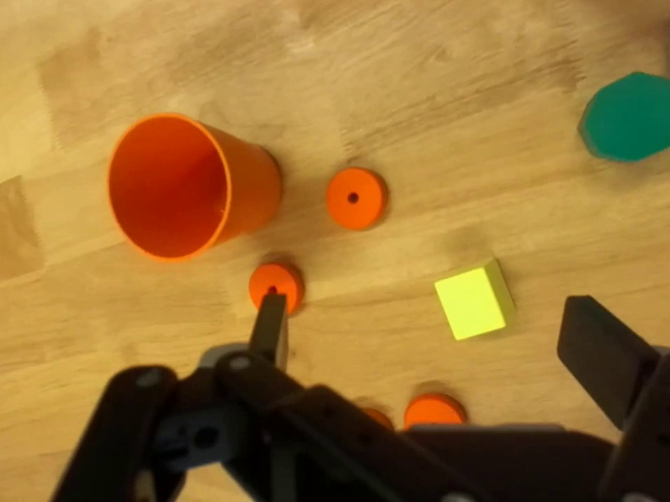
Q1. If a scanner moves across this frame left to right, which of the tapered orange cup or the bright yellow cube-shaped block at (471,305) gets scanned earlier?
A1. the tapered orange cup

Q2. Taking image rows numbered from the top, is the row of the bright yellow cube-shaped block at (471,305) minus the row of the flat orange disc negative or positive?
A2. positive

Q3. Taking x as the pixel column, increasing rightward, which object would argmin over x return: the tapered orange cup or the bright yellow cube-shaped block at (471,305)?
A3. the tapered orange cup

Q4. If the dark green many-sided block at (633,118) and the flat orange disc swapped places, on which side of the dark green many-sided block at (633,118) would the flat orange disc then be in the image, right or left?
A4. right

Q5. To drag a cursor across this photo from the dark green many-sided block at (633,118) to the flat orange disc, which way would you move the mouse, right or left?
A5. left

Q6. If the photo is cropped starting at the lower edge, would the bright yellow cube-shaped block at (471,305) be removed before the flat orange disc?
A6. yes

